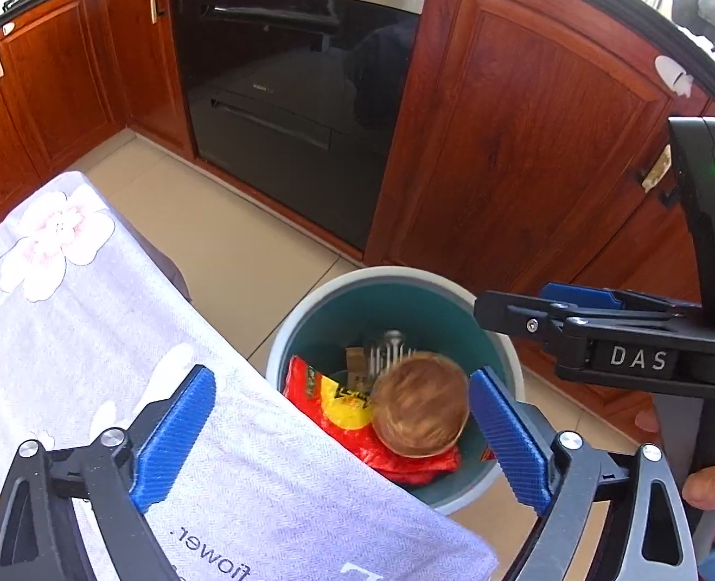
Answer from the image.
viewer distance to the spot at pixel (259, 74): 523 mm.
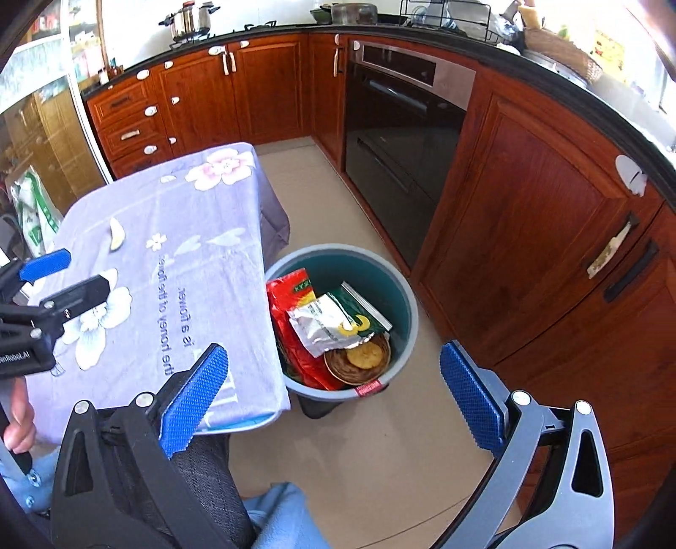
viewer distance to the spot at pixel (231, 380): 235 mm.
